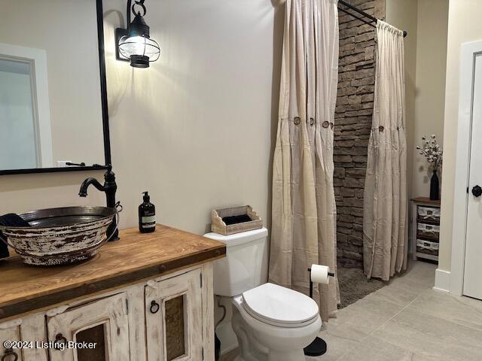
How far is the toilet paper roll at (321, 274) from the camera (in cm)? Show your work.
Edges: (320, 264), (320, 283)
Real size ~ 11.3 cm
Size in pixels = 283 - 264 = 19 px
Focal length ~ 350 px
Distance from the camera = focal length * real size / size in pixels = 350 * 11.3 / 19 = 208.2 cm
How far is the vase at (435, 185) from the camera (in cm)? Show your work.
Edges: (434, 170), (434, 200)
Real size ~ 32.7 cm
Size in pixels = 200 - 170 = 30 px
Distance from the camera = focal length * real size / size in pixels = 350 * 32.7 / 30 = 381.5 cm
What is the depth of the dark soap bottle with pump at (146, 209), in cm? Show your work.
Edges: (146, 191), (147, 233)
Real size ~ 19.4 cm
Size in pixels = sqrt((147 - 146)**2 + (233 - 191)**2) = 42 px
Distance from the camera = focal length * real size / size in pixels = 350 * 19.4 / 42 = 161.7 cm
